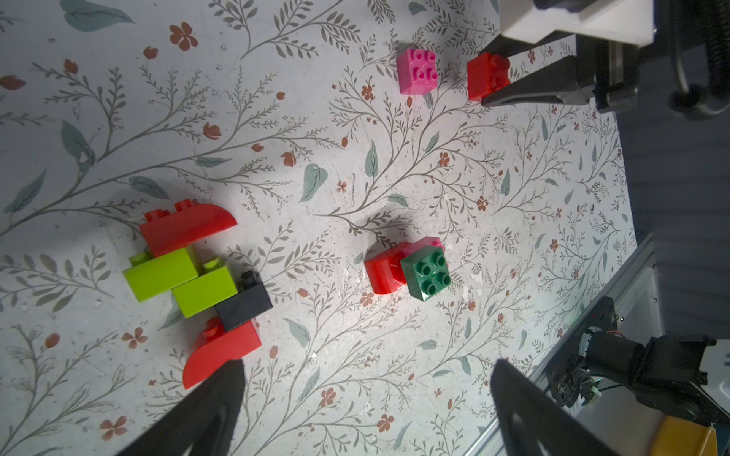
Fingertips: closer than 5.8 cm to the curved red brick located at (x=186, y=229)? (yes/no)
No.
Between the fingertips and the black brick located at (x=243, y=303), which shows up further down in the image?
The fingertips.
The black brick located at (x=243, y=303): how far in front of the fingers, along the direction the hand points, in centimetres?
~6.6 cm.
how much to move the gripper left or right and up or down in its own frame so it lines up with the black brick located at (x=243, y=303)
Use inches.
3.1 in left, then 1.2 in down.
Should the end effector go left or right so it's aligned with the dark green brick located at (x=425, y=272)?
Right.
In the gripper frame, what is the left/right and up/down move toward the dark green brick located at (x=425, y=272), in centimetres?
4.9 cm right, then 3.3 cm down.
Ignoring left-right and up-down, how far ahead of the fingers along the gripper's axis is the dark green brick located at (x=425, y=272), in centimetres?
~10.2 cm.
